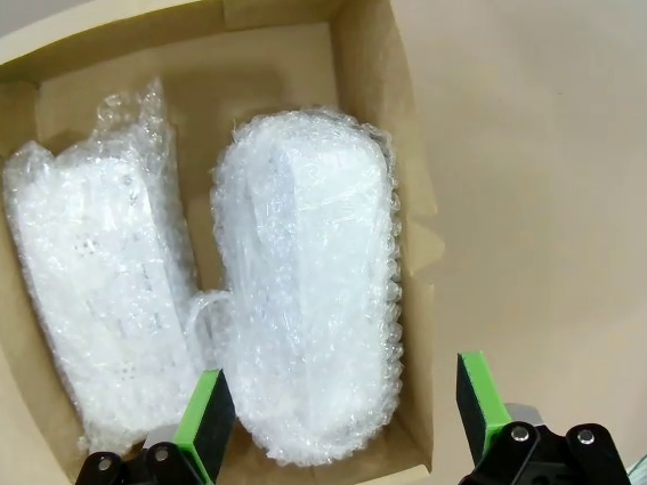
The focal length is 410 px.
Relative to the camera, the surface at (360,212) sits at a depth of 6 inches.
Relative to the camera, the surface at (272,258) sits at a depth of 6 inches.
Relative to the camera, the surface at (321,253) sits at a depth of 6 inches.
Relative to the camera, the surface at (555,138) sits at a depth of 10 inches.
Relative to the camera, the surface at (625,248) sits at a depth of 11 inches.
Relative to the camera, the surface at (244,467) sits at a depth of 8 inches.
